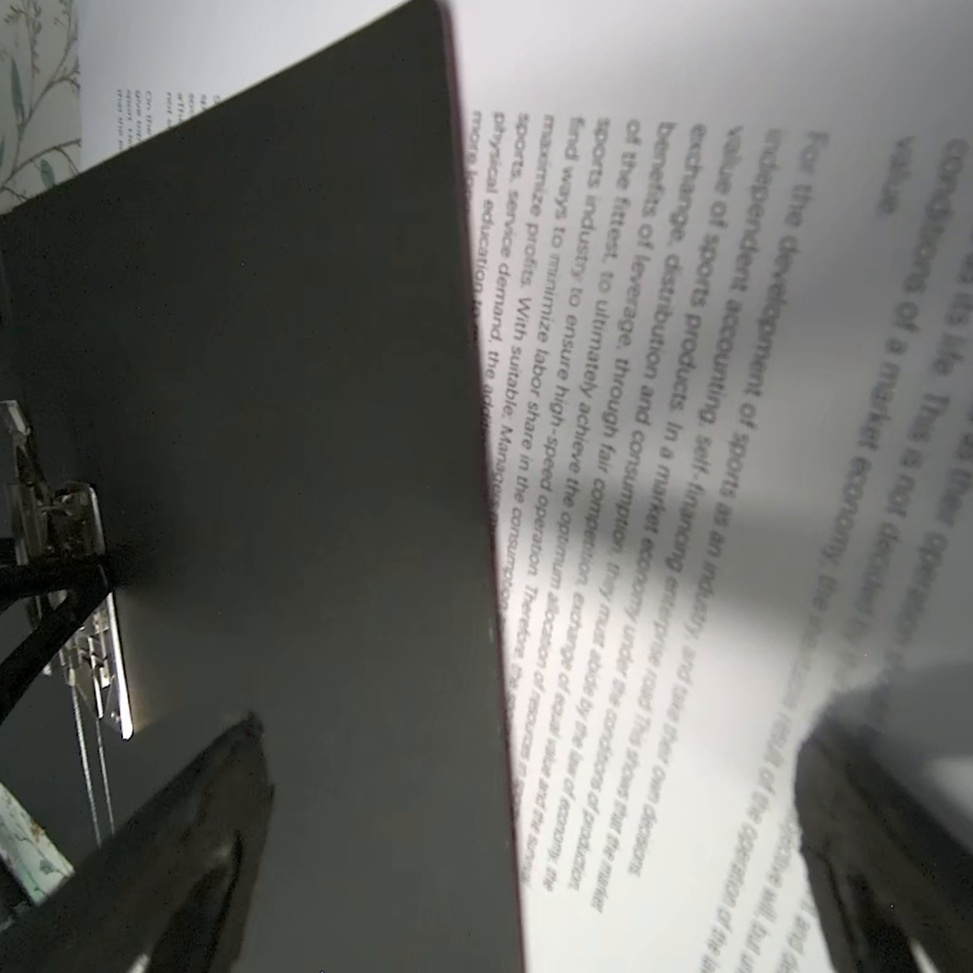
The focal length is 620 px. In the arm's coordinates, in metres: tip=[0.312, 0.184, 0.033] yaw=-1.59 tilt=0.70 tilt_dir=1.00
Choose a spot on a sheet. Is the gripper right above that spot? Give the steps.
Sheet: pixel (950, 332)
Spot straight below the gripper: (609, 684)
Gap right in the image ~ 0.049 m
Gap up in the image ~ 0.061 m
Image right, in the arm's axes = (cos(yaw), sin(yaw)) = (cos(-1.59), sin(-1.59)) = (-0.019, -1.000)
Image up, in the arm's axes = (-sin(yaw), cos(yaw)) = (1.000, -0.019)
Move = gap right * image right + gap up * image up = 0.049 * (-0.019, -1.000) + 0.061 * (1.000, -0.019) = (0.060, -0.050) m
Target = tip + move = (0.312, 0.184) + (0.060, -0.050) = (0.372, 0.134) m
Distance to move = sqrt(0.060**2 + (-0.050)**2) = 0.078 m
Lined up (within 0.02 m)? 0.078 >= 0.02, so no
